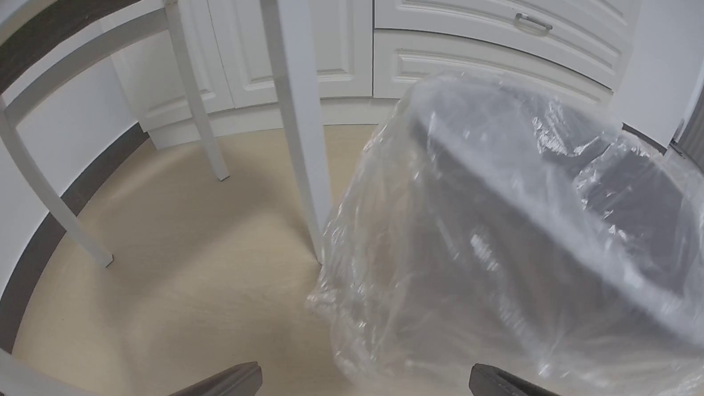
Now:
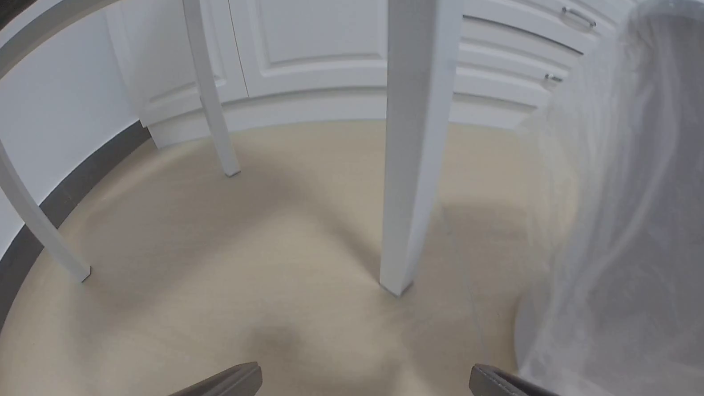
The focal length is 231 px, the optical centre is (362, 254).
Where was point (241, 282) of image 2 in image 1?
[229, 260]
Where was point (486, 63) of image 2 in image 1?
[439, 71]
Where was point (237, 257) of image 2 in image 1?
[226, 244]
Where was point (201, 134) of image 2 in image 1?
[195, 138]
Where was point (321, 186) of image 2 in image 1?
[288, 189]
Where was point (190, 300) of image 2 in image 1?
[194, 273]
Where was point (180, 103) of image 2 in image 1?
[175, 112]
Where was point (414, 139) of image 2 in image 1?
[305, 182]
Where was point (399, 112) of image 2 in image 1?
[296, 168]
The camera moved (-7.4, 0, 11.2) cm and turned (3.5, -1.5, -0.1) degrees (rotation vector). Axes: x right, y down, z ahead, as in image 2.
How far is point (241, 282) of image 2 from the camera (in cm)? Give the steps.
Same point in image 1: (229, 260)
Lens distortion: too large to triangulate
Depth by eye ≈ 22.6 cm
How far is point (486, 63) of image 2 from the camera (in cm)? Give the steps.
Same point in image 1: (439, 71)
Lens distortion: too large to triangulate
Depth by eye ≈ 40.0 cm
